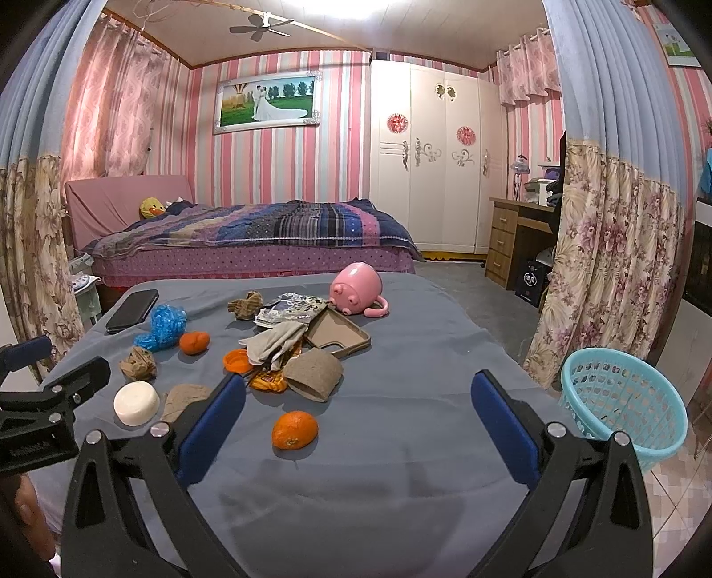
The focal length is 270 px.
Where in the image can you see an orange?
(295, 429)
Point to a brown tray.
(338, 335)
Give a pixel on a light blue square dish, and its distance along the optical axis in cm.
I don't see the light blue square dish anywhere in the frame.
